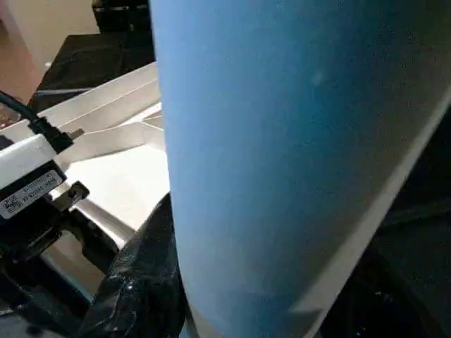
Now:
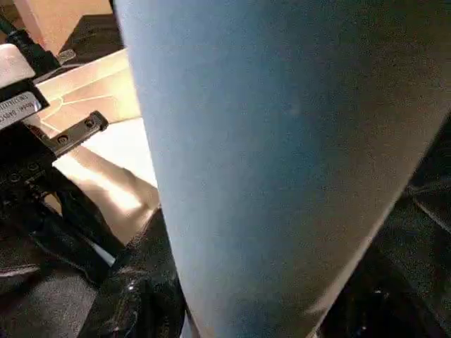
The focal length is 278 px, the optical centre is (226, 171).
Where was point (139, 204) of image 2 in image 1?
[124, 243]
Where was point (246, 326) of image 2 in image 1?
out of view
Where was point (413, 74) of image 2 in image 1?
on the gripper
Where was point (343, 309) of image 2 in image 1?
on the gripper
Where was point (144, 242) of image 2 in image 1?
on the gripper
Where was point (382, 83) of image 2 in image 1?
on the gripper
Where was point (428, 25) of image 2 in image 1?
on the gripper
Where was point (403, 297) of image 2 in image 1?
on the gripper
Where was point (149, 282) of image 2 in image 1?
on the gripper
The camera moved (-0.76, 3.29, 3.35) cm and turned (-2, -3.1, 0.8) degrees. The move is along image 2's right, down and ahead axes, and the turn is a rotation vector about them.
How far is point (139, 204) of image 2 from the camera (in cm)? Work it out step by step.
Match in image 1: (124, 243)
Lens distortion: small
With the camera's turn undone = (124, 243) rotated by (2, 3.1, -0.8) degrees = (142, 233)
Shift in y = 233 − 204 = 29 px
Pixels from centre = 233 − 171 = 62 px
Depth = (focal length × move down − pixels from centre × move ahead) / shift = (278 × 3.29 − 62 × 3.35) / 29 = (914.62 − 207.7) / 29 = 706.92 / 29 = 24.4 cm
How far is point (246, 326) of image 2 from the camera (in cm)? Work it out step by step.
Match in image 1: out of view, so can't triangulate
Estimated depth ≈ 7.3 cm
